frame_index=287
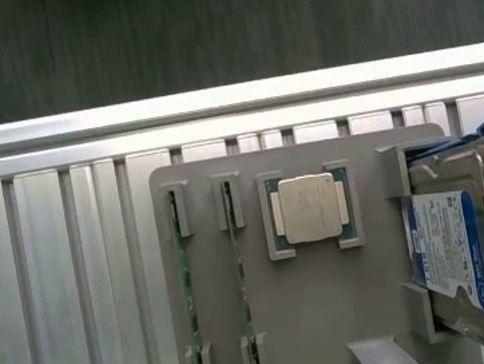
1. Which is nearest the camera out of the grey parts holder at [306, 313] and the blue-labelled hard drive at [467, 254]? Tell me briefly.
Going with the blue-labelled hard drive.
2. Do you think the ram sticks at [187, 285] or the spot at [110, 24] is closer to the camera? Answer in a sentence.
The ram sticks at [187, 285] are closer.
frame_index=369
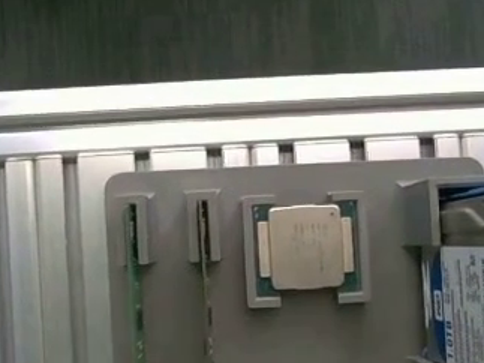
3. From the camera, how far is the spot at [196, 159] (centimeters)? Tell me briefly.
Estimated at 32.8 centimetres.
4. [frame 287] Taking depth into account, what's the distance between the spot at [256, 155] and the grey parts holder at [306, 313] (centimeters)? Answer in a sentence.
It's about 11.4 centimetres.
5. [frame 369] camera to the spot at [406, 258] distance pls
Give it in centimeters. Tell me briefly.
About 32.2 centimetres from the camera.
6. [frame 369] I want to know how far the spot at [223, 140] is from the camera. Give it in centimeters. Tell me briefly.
Around 33.2 centimetres.
